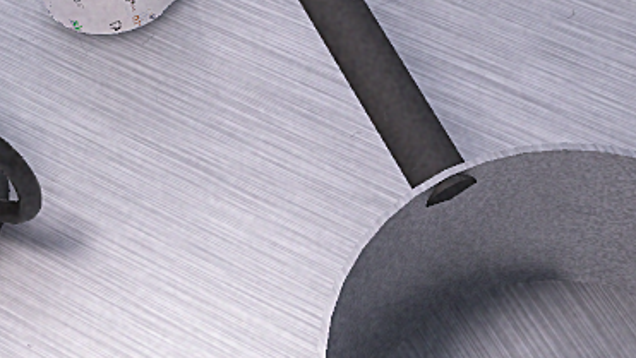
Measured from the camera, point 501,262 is 530 millimetres away.
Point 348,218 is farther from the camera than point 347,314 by 112 millimetres.
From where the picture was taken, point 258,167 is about 596 millimetres away.
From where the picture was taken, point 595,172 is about 479 millimetres away.
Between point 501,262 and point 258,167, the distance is 127 millimetres.
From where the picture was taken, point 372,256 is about 466 millimetres away.
